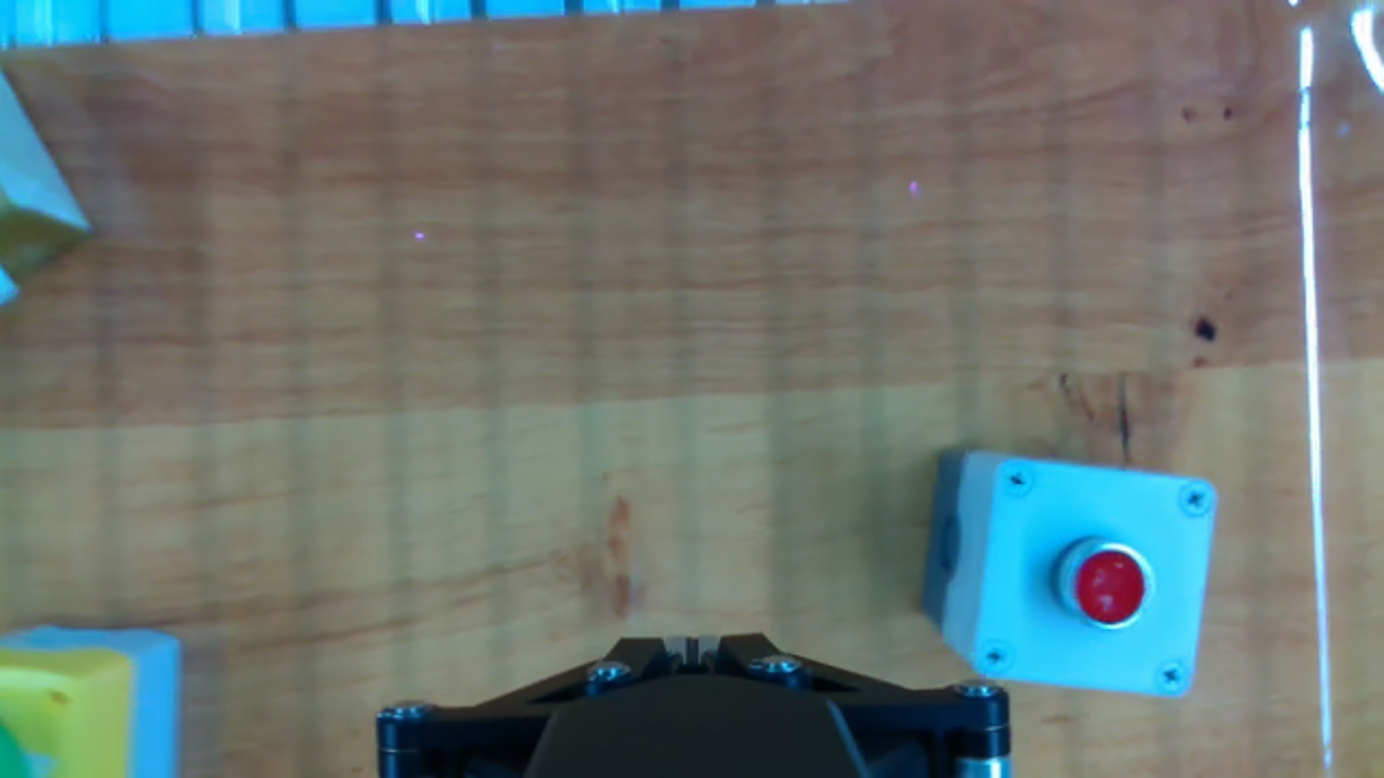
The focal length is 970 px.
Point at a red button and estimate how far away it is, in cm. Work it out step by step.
Location: (1112, 586)
Opposite edges: (1084, 560), (1136, 612)
Size in the image = sqrt((1136 - 1084)^2 + (612 - 560)^2) = 74 px
Real size: about 2.3 cm
Depth = focal length * real size / size in the image = 970 * 2.3 / 74 = 30.1 cm
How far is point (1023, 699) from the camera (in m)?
0.414
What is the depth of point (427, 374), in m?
0.412
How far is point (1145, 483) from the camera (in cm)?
33.0
